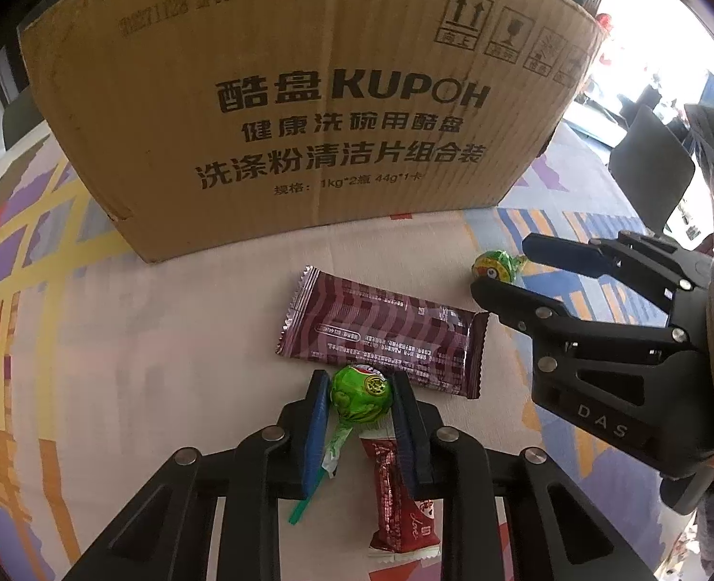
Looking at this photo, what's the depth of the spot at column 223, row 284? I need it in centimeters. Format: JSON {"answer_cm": 13.9}
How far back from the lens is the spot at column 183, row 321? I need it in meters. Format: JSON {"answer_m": 0.128}
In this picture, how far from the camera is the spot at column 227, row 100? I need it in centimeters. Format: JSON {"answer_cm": 7.4}
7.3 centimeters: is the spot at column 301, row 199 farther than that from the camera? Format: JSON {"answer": true}
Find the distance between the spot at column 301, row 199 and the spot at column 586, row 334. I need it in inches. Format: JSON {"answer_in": 5.2}
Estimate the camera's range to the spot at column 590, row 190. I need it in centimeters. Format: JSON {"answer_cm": 23.2}
